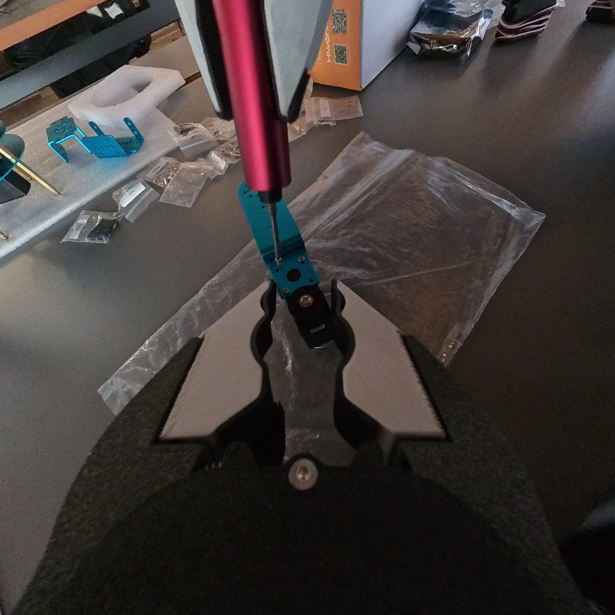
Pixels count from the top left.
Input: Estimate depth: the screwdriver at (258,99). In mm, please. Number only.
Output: 87
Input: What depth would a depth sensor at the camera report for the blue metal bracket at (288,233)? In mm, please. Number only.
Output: 148
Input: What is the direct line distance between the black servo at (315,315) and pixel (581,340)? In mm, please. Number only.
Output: 155
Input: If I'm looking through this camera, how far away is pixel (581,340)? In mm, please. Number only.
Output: 148
